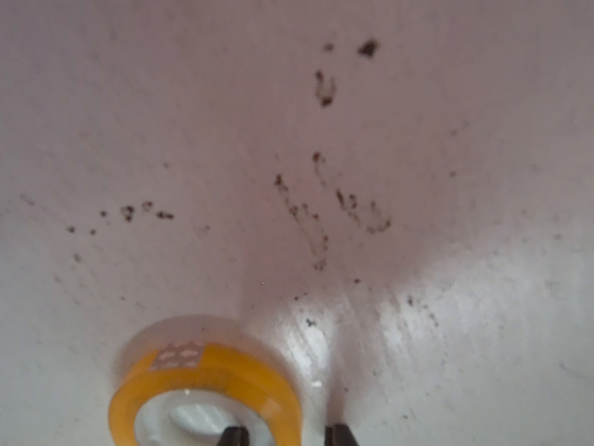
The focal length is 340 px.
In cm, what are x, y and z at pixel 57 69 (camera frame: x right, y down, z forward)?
(-4.4, -2.6, 6.4)

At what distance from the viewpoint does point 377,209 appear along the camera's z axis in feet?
0.226

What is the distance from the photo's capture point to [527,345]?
0.078 meters

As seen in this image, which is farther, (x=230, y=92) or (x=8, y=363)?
(x=8, y=363)

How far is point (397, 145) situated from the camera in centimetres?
6.4

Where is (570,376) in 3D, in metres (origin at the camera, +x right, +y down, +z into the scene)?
(0.068, 0.035, 0.081)

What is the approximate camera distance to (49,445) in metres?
0.107

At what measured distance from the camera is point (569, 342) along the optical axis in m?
0.077

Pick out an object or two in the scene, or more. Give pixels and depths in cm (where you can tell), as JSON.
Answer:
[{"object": "bench", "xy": [506, 213], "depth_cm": 6.7}, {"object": "transparent tape", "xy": [214, 375]}]

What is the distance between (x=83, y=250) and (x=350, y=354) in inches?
2.67

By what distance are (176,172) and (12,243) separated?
1.78 inches

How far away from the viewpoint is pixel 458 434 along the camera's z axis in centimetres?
9.1

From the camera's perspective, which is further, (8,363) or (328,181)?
(8,363)

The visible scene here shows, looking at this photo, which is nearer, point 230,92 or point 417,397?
point 230,92

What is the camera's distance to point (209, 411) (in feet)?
0.296

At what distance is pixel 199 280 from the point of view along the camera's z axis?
0.079 m

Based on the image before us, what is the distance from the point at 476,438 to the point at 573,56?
89 mm
